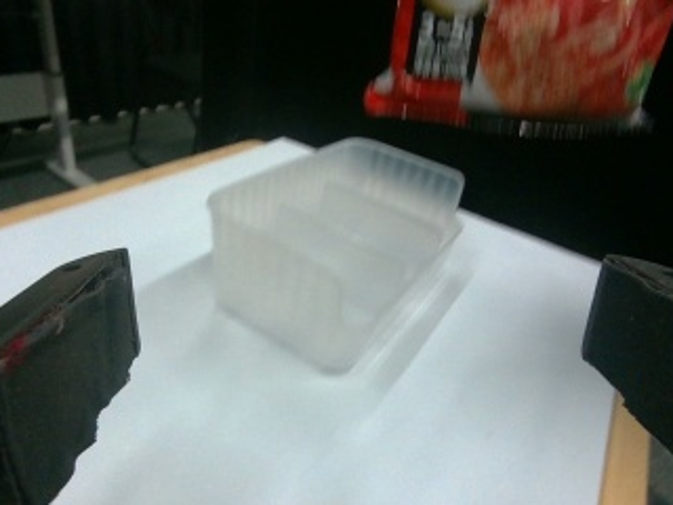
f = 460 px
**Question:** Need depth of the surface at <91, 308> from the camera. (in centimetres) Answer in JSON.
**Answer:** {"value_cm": 7.3}

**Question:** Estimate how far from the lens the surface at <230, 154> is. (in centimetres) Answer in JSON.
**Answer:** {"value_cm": 66.9}

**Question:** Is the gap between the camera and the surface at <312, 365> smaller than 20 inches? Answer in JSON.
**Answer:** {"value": true}

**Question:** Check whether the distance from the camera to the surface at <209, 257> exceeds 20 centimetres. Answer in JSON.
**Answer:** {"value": true}

